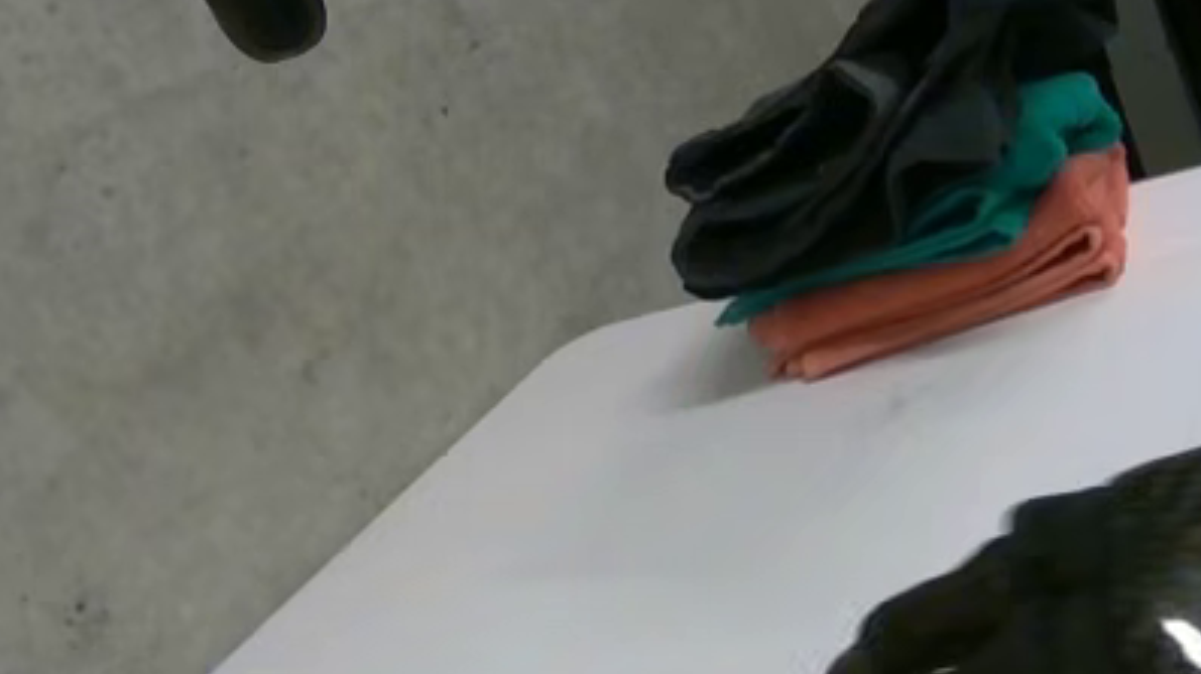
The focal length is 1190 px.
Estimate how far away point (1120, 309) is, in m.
0.585
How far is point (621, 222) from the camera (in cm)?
108.4
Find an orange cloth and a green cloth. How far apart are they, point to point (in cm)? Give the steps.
Orange cloth: at (1072, 249), depth ≈ 62.0 cm
Green cloth: at (975, 219), depth ≈ 60.7 cm
Offset in the image plane ≈ 5.5 cm
Depth offset = 62.0 − 60.7 = 1.3 cm
Straight-line distance = √(offset in the image plane² + depth offset²) = √(5.5² + 1.3²) = 5.7 cm
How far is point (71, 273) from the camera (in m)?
0.660
